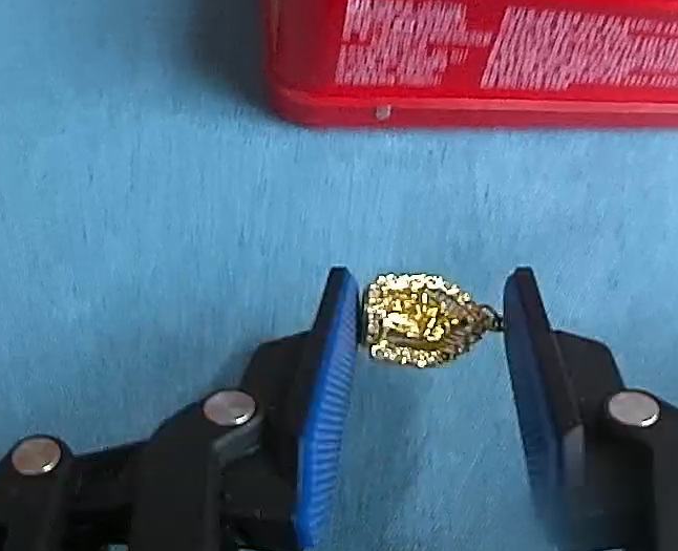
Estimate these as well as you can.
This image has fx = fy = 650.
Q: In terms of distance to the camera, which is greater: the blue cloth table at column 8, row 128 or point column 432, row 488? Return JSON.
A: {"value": "blue cloth table at column 8, row 128"}
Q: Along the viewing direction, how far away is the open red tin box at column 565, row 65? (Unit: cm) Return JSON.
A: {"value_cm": 17.8}
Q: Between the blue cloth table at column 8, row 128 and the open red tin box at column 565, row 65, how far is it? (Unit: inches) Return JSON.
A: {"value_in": 6.7}
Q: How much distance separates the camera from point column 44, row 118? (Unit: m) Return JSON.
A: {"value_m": 0.178}
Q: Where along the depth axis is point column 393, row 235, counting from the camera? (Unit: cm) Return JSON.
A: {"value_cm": 17.4}
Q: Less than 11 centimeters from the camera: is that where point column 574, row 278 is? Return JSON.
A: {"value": false}
